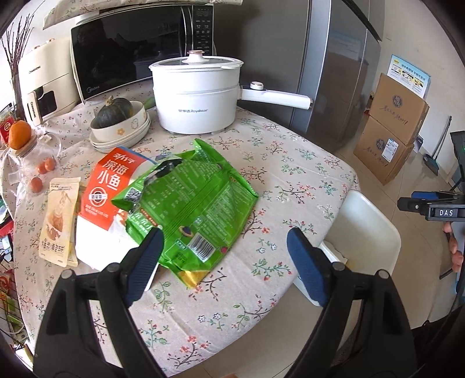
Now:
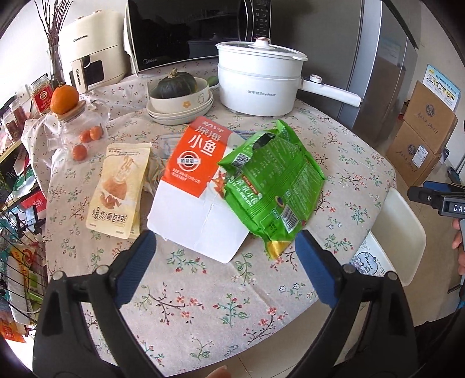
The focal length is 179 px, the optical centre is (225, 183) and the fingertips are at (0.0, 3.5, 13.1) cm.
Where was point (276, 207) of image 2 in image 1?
[181, 237]
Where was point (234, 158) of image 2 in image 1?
[126, 193]
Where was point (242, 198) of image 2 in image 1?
[143, 230]
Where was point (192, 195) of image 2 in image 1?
[103, 229]
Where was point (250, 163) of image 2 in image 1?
[147, 195]
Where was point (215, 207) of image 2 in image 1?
[122, 239]
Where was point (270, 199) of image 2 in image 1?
[173, 230]
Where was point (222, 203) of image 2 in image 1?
[127, 236]
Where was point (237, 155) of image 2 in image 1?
[129, 189]
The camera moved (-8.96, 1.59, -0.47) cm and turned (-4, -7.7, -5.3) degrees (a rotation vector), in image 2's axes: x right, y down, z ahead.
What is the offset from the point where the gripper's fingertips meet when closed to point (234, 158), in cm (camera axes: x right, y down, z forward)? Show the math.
In image 1: (126, 193)
Lens distortion: too large to triangulate
Estimated depth ≈ 18.4 cm
Right of the camera = (x - centre x) × depth / focal length = (234 - 225) × 18.4 / 179 = 0.9 cm
Down from the camera = (y - centre y) × depth / focal length = (158 - 183) × 18.4 / 179 = -2.6 cm
Offset = (right, down, depth) - fingertips = (0.9, -2.6, 18.4) - (0.0, 3.5, 13.1) = (0.9, -6.1, 5.3) cm
Would closing now pinch that exact spot? no
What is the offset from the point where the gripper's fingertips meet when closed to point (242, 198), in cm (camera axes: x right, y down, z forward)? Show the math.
In image 1: (143, 230)
Lens distortion: too large to triangulate
Estimated depth ≈ 19.8 cm
Right of the camera = (x - centre x) × depth / focal length = (242 - 225) × 19.8 / 179 = 1.9 cm
Down from the camera = (y - centre y) × depth / focal length = (198 - 183) × 19.8 / 179 = 1.7 cm
Offset = (right, down, depth) - fingertips = (1.9, 1.7, 19.8) - (0.0, 3.5, 13.1) = (1.9, -1.8, 6.7) cm
Would closing now pinch that exact spot? no
